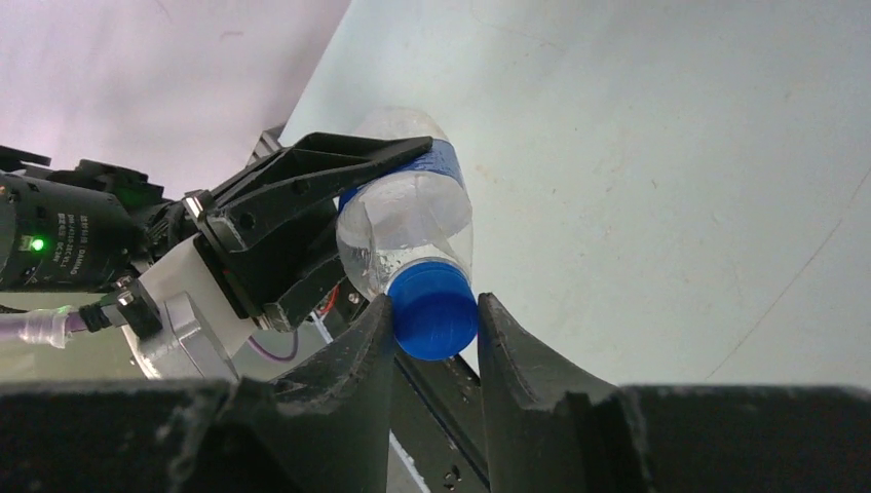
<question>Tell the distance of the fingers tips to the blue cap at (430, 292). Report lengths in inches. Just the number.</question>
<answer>0.6</answer>
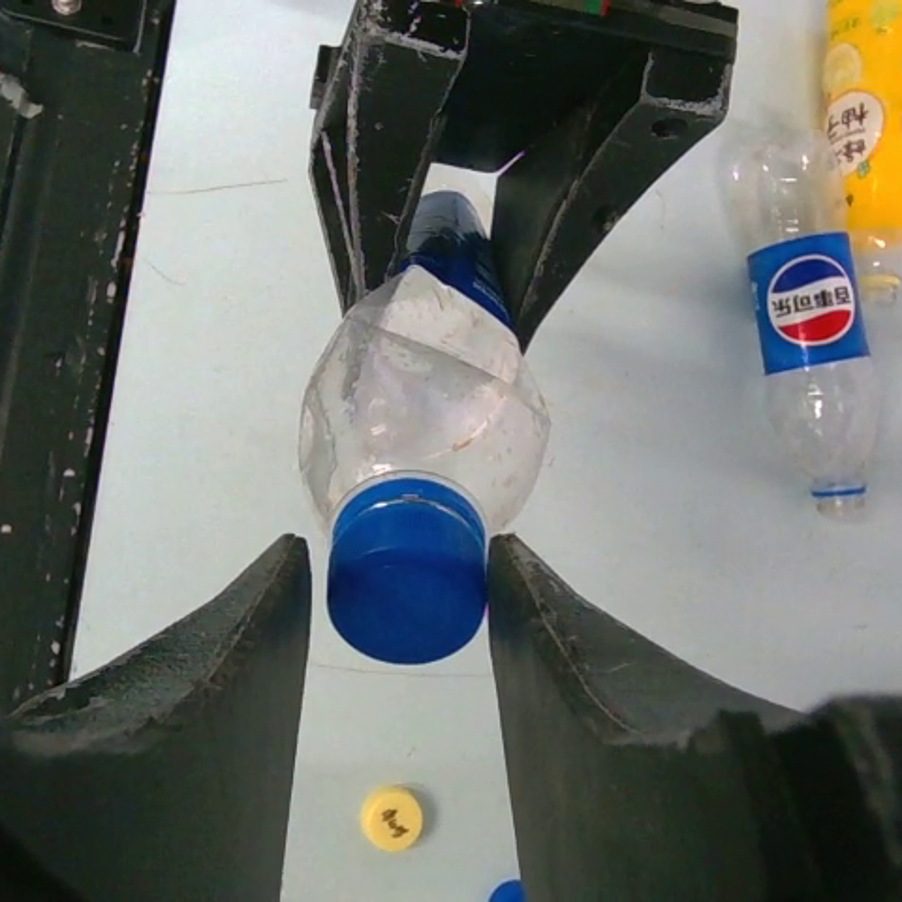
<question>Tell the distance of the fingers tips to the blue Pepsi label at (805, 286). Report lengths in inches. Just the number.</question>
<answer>16.4</answer>
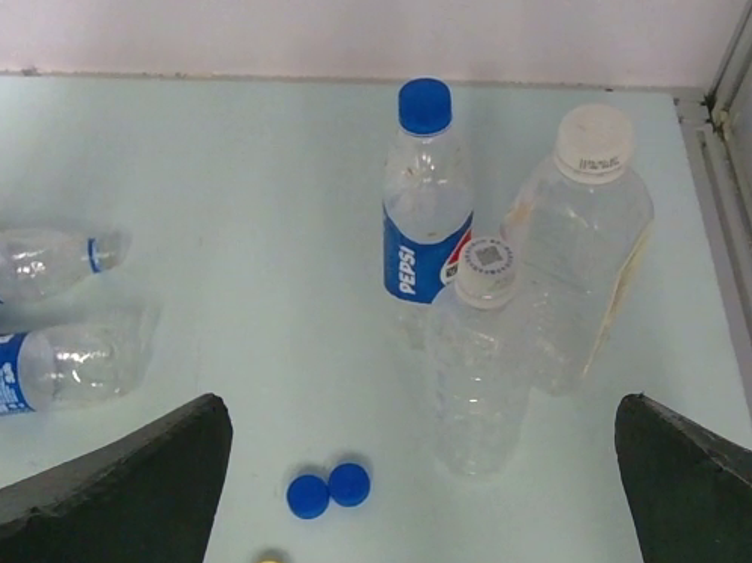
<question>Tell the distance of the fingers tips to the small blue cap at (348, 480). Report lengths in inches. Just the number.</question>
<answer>13.2</answer>
